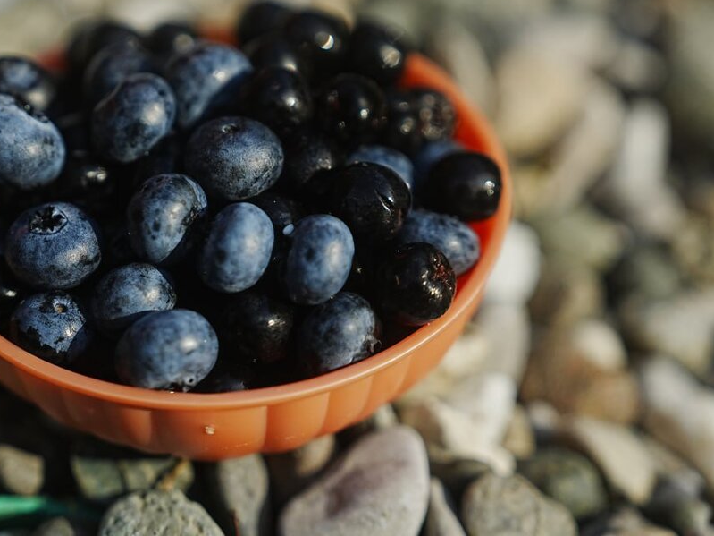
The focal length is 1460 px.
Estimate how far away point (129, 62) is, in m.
0.248
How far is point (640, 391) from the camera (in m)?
0.275
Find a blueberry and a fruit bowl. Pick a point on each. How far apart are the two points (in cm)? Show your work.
Blueberry: pixel (12, 142), depth ≈ 23.2 cm
Fruit bowl: pixel (243, 407), depth ≈ 21.6 cm
Offset across the image ≈ 5.4 cm
Depth offset = 23.2 - 21.6 = 1.6 cm
Total distance = √(offset across the image² + depth offset²) = √(5.4² + 1.6²) = 5.6 cm
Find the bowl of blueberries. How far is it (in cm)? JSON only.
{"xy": [212, 227], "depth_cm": 22.3}
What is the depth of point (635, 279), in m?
0.294
